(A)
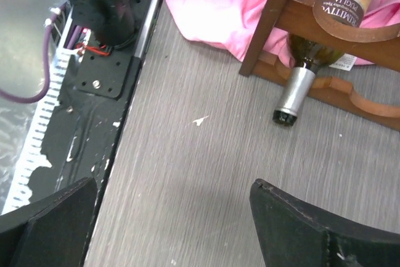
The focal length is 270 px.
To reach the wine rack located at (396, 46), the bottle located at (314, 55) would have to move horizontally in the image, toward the right.
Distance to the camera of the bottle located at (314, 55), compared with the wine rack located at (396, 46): farther.
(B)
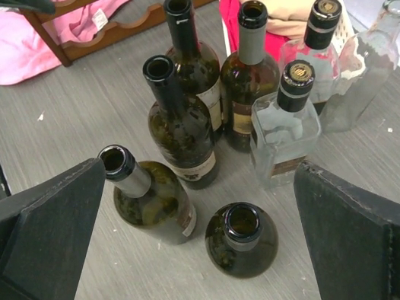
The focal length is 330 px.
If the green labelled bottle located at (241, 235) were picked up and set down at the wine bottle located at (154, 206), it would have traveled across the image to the left.
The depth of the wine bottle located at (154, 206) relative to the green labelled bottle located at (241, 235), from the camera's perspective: farther.
